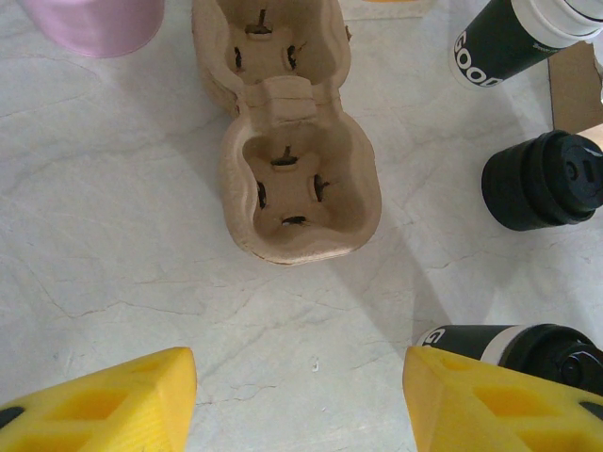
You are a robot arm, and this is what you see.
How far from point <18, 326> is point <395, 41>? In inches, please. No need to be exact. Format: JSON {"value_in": 16}
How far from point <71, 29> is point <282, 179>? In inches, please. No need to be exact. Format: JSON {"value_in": 7}
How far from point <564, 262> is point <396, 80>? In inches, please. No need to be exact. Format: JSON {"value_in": 11}
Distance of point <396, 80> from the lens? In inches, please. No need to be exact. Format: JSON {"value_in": 15}
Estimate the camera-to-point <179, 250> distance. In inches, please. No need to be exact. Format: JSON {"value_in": 12}
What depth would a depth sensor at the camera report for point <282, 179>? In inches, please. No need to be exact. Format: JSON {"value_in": 11}
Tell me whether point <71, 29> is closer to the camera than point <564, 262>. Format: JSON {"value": true}
